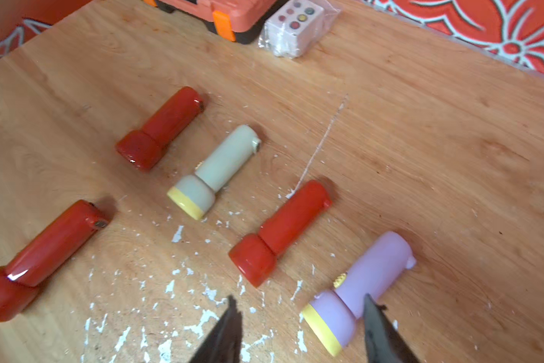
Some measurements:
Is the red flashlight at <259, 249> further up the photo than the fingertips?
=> yes
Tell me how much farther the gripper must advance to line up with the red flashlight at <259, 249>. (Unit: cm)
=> 13.6cm
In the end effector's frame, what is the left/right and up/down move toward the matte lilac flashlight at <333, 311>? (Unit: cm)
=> 2.7cm right, then 11.8cm down
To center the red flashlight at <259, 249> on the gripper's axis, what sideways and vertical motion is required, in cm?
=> 4.4cm left, then 9.1cm down
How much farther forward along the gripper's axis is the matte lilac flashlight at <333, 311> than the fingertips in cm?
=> 9.1cm
